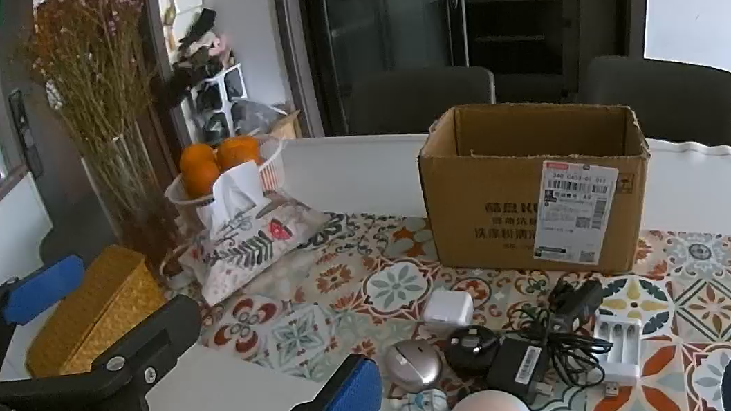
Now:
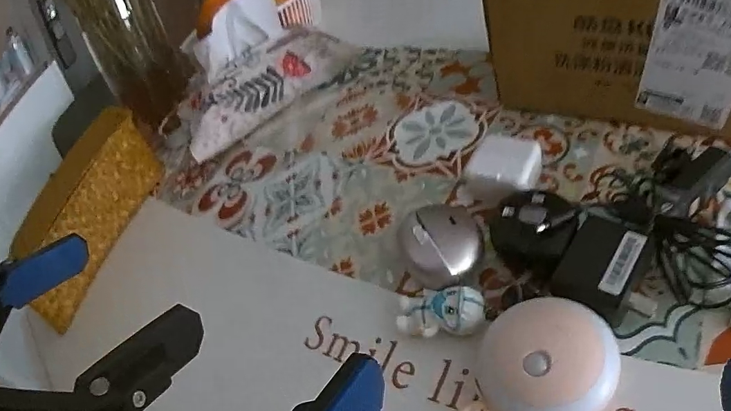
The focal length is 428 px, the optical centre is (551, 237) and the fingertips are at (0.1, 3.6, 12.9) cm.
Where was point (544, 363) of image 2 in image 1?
out of view
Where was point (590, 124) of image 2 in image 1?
[504, 273]
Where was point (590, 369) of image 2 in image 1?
out of view
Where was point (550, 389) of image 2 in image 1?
out of view
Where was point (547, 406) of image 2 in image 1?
out of view
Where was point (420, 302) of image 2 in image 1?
[406, 401]
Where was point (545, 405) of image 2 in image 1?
out of view
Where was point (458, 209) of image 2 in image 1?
[421, 342]
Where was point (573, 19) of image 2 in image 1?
[484, 205]
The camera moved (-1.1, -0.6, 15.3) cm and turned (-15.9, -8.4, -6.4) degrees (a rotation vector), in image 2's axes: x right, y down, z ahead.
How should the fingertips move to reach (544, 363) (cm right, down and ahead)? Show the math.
In image 1: out of view, so can't triangulate
Depth: about 19.3 cm
Right of the camera: about -0.3 cm
Down from the camera: about 5.9 cm
From the fingertips = (right, down, depth) - fingertips = (-0.3, 5.9, 19.3) - (0.1, 3.6, 12.9) = (-0.4, 2.3, 6.4) cm
Is that point where the fingertips would close? no
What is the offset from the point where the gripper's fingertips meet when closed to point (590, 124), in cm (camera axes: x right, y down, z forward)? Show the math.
In image 1: (504, 273)
Lens distortion: too large to triangulate
Depth: about 34.8 cm
Right of the camera: about 3.3 cm
Down from the camera: about -9.5 cm
From the fingertips = (right, down, depth) - fingertips = (3.3, -9.5, 34.8) - (0.1, 3.6, 12.9) = (3.2, -13.1, 21.9) cm
Is that point where the fingertips would close? no
